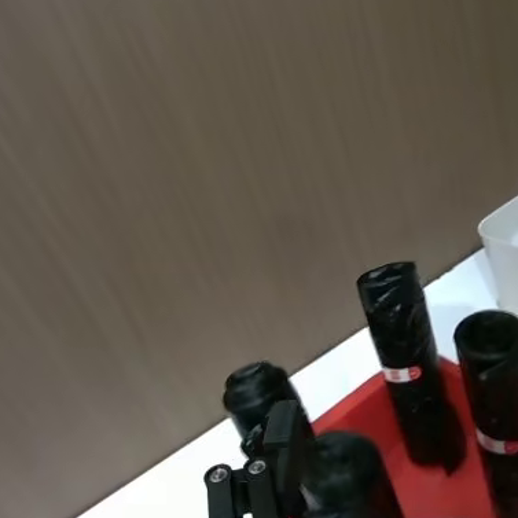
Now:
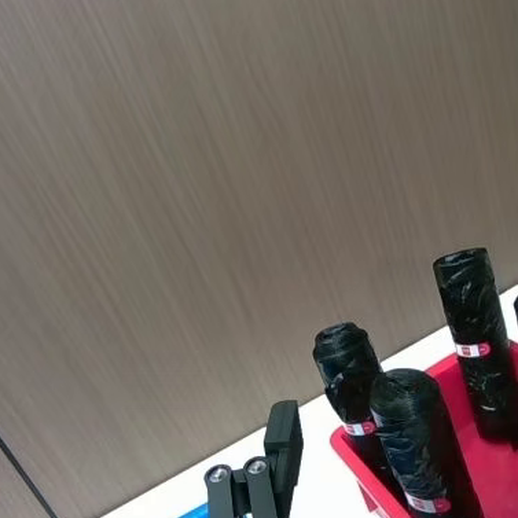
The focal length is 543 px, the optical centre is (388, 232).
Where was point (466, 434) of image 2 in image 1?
[395, 458]
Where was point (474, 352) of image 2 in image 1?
[404, 376]
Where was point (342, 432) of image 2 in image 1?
hidden
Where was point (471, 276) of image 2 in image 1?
[400, 297]
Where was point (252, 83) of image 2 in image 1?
[131, 64]
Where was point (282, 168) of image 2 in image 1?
[174, 165]
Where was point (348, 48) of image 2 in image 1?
[249, 24]
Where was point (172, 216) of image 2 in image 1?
[35, 228]
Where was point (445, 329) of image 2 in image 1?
[363, 330]
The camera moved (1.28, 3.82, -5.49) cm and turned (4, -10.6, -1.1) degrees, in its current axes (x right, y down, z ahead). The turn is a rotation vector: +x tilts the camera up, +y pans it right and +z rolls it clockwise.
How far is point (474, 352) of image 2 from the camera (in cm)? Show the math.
Match in image 1: (404, 376)
Lens distortion: small
Without the rotation = (404, 376) rotated by (-4, 10.6, 1.1) degrees = (504, 423)
Shift in y = 423 - 352 = 71 px
Pixels from centre = 423 - 232 = 191 px
Depth = (focal length * move down - pixels from centre * move ahead) / shift = (543 * 3.82 - 191 * (-5.49)) / 71 = (2074.26 - (-1048.59)) / 71 = 3122.85 / 71 = 44.0 cm
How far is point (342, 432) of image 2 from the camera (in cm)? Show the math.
Match in image 1: hidden, so can't triangulate
Estimated depth: about 42.6 cm
